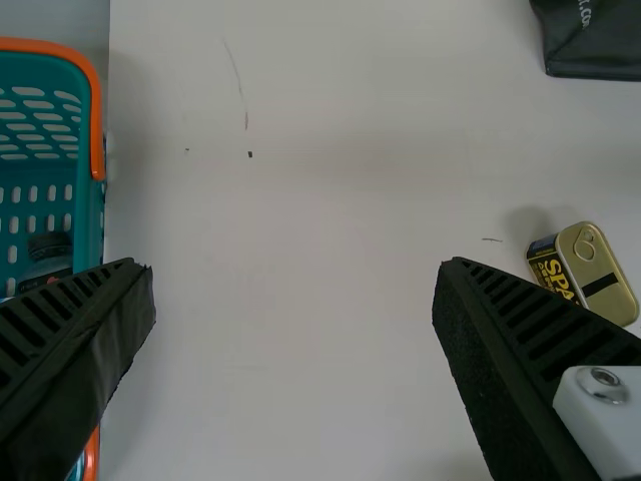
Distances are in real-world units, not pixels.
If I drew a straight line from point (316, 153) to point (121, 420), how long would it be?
284 millimeters
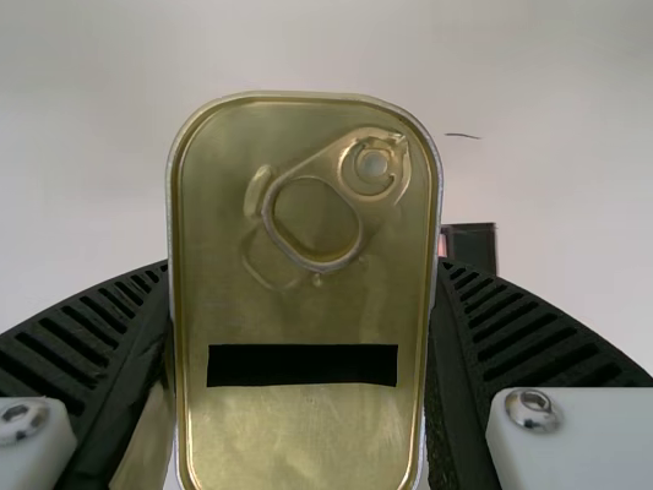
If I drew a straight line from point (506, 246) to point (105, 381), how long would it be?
275 millimeters
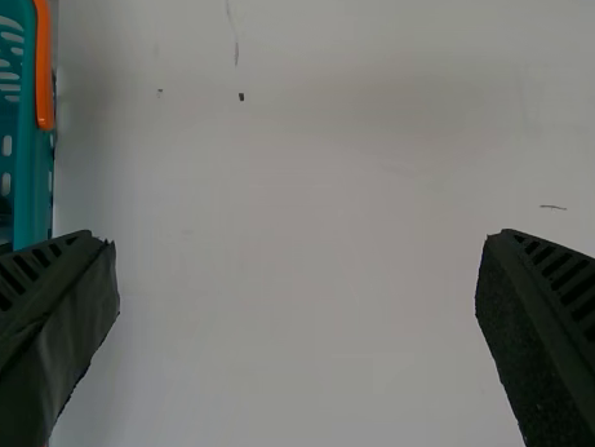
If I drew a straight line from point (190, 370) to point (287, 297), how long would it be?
77 millimeters
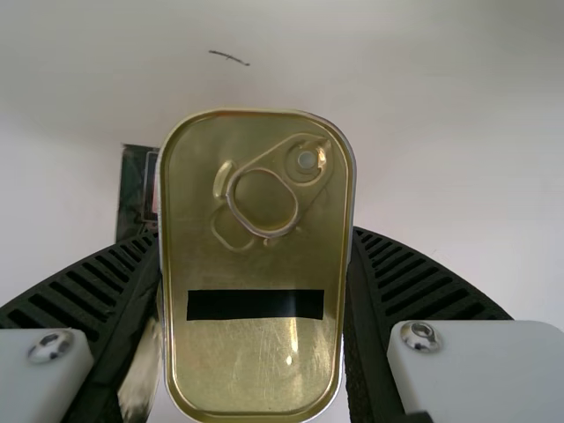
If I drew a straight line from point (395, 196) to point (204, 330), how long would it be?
161 millimeters
